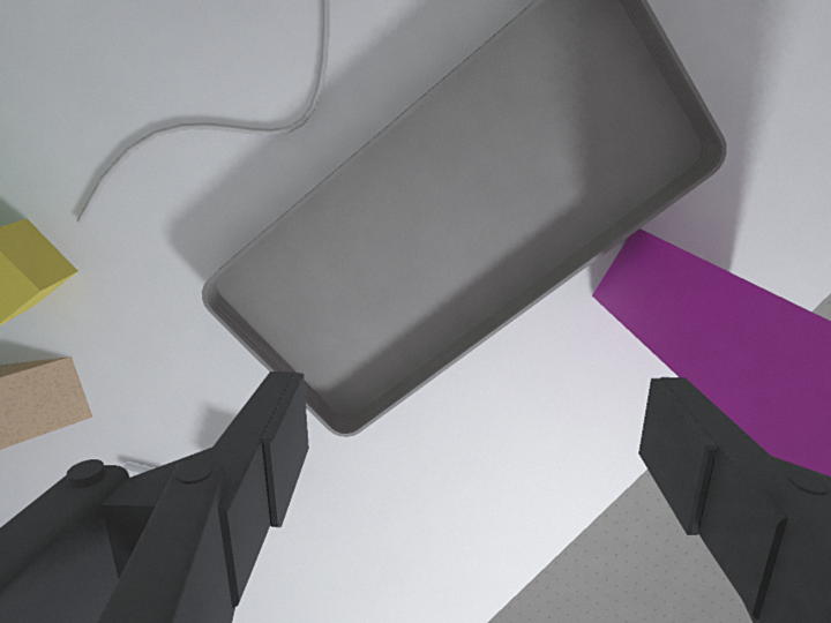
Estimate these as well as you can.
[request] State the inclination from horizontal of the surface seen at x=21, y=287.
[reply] 0 deg.
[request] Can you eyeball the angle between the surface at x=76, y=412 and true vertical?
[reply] 56 deg.
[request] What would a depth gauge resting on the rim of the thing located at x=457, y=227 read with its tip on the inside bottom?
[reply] 1 inch.
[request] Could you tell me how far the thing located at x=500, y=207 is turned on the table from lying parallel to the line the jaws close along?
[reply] 39 deg.
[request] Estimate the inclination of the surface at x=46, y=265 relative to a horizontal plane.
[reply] 90 deg.
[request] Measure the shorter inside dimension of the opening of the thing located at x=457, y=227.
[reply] 5 inches.
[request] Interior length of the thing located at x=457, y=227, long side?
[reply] 12 inches.
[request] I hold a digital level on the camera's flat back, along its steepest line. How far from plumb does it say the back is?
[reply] 70 deg.
